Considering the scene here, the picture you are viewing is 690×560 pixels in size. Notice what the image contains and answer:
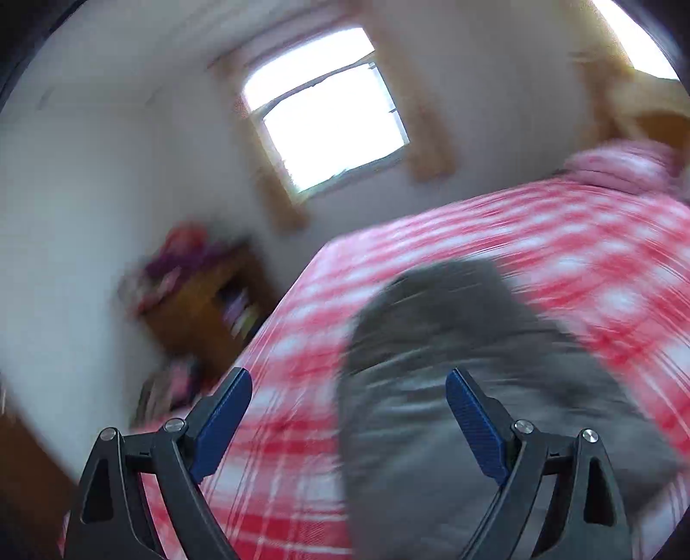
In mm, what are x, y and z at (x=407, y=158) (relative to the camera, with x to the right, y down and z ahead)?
(464, -1074, 1835)

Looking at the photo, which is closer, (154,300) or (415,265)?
(415,265)

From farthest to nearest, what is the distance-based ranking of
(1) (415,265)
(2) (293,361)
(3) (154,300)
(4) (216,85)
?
(4) (216,85) → (3) (154,300) → (1) (415,265) → (2) (293,361)

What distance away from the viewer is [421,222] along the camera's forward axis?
1.148 m

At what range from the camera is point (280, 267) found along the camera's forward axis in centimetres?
247.7

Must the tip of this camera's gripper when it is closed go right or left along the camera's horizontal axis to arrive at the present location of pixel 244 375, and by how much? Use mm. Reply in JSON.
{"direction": "left", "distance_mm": 45}

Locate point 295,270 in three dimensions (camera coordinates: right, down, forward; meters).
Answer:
(-0.487, -0.248, 2.470)

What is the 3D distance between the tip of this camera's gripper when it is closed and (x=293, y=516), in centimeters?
24.8

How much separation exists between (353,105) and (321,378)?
221.9cm

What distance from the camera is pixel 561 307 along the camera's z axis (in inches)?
13.25

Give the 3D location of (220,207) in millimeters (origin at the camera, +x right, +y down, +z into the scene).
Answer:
(-1227, -869, 2271)

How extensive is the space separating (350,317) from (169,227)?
91.62 inches

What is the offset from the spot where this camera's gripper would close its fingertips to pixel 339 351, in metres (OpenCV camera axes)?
(-0.016, 0.069, 0.374)

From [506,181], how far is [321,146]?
1.584m

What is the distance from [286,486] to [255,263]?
226.7cm

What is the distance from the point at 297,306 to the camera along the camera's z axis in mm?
806

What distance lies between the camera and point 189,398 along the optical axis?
4.635ft

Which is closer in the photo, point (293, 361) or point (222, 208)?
point (293, 361)

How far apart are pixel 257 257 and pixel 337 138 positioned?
129.9cm

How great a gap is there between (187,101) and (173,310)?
218.0 cm

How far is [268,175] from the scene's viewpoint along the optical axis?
78.90 inches

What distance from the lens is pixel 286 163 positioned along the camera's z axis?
2120 mm

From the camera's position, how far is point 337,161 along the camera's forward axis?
2.060 metres

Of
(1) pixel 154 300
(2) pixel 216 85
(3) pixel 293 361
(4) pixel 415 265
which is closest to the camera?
(3) pixel 293 361

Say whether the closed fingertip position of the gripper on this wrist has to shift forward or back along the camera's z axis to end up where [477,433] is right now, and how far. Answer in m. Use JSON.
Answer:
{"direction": "back", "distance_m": 0.052}

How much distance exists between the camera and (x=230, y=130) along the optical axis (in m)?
1.936

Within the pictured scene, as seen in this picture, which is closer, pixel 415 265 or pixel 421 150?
pixel 415 265
